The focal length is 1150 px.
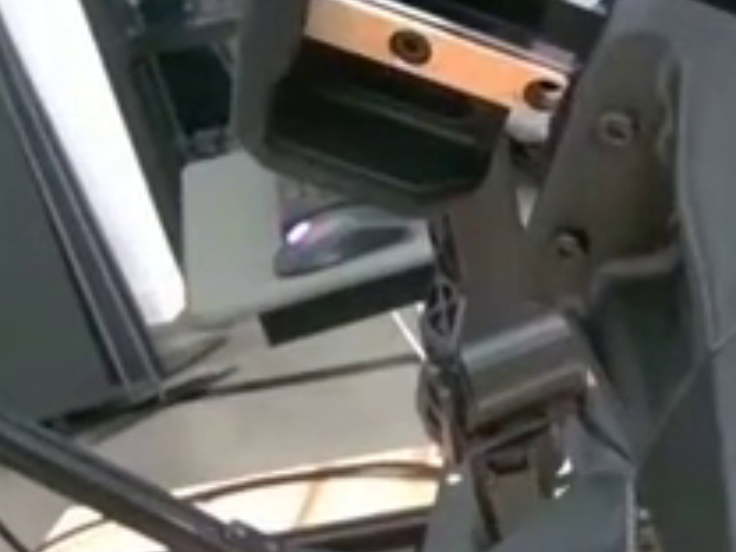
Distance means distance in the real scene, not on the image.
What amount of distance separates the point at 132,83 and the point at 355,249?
2.888 meters

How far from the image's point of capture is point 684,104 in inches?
5.66

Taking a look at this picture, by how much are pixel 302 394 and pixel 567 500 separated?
3.132 metres

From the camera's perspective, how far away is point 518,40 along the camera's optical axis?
0.573 feet

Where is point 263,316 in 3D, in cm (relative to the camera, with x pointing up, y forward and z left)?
(-3.7, 109.2, 8.7)

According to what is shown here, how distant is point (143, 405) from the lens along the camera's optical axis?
3505 mm

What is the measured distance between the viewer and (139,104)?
152.06 inches

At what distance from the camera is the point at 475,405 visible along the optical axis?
2.037ft

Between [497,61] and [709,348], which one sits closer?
[709,348]

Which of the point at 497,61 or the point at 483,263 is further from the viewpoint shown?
the point at 483,263

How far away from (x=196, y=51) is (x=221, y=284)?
9.275 feet

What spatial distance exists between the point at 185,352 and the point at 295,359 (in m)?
0.436

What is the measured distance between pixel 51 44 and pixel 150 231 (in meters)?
0.605

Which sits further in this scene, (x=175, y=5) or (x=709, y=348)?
(x=175, y=5)

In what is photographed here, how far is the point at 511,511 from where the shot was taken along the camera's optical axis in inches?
25.56

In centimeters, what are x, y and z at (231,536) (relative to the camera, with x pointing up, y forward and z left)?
(-15.1, 70.1, 7.5)

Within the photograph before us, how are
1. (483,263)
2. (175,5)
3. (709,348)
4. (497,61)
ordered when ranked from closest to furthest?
1. (709,348)
2. (497,61)
3. (483,263)
4. (175,5)

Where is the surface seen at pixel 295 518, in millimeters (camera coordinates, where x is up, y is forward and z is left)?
(-165, 814, 46)

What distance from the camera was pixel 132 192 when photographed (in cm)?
380.8

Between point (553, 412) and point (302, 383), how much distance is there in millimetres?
2696

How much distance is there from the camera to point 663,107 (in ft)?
0.488

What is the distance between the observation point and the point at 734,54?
14.6 cm

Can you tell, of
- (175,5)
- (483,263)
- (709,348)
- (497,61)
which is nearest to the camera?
(709,348)
